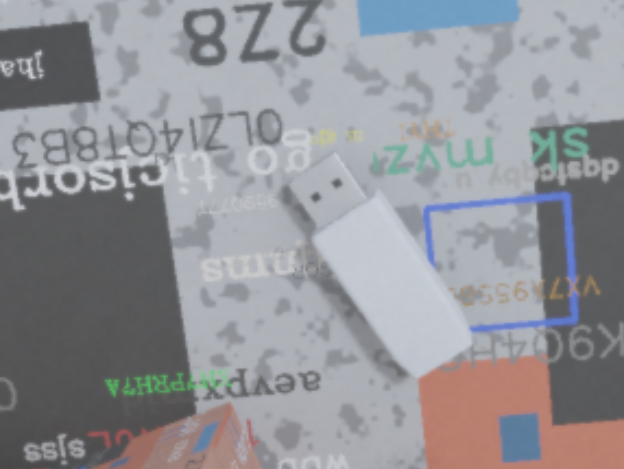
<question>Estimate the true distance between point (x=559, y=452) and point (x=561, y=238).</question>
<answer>5.0 cm</answer>
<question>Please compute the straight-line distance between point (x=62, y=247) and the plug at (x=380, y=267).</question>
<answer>7.0 cm</answer>
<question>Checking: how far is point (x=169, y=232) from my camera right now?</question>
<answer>21.1 cm</answer>
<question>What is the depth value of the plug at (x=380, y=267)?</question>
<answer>19.7 cm</answer>
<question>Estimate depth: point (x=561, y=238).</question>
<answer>20.3 cm</answer>
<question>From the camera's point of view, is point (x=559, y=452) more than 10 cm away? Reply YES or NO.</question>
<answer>YES</answer>
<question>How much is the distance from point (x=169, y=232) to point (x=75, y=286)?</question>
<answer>2.5 cm</answer>
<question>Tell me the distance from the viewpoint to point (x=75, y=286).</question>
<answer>21.6 cm</answer>
